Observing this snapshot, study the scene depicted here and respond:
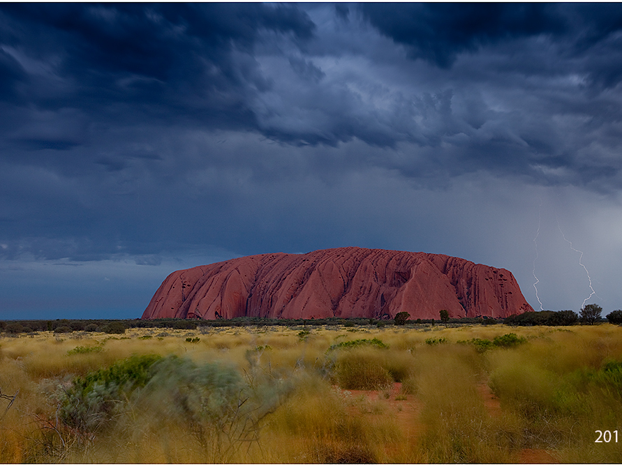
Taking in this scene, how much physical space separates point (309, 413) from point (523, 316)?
4962cm

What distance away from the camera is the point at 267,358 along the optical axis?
11.4 meters

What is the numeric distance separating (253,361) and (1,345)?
19.1 m

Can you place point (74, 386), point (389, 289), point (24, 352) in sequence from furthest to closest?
1. point (389, 289)
2. point (24, 352)
3. point (74, 386)

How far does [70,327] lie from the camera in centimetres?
4553

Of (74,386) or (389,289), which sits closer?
(74,386)

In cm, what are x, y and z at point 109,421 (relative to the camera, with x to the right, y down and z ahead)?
(-320, 302, 595)

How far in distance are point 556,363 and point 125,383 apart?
10.1 m

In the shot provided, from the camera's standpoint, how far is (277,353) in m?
13.9

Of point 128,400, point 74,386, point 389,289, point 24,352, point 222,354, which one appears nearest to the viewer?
point 128,400

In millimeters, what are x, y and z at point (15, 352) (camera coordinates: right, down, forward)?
(-13269, 5442, 16985)

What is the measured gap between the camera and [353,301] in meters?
78.2

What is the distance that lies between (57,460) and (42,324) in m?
61.8

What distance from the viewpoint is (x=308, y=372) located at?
28.5 feet

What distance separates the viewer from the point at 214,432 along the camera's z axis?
5.17 metres

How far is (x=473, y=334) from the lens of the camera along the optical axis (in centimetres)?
2146

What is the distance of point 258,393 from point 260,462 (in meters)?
1.03

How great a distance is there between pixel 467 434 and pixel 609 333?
16.8 m

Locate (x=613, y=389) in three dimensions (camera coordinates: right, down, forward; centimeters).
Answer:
(567, 295, 666)

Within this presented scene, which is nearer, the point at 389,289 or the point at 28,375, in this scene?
the point at 28,375

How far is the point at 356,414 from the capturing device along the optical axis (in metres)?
6.84

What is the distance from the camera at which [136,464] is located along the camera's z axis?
4.81m

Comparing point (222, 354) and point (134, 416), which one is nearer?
point (134, 416)
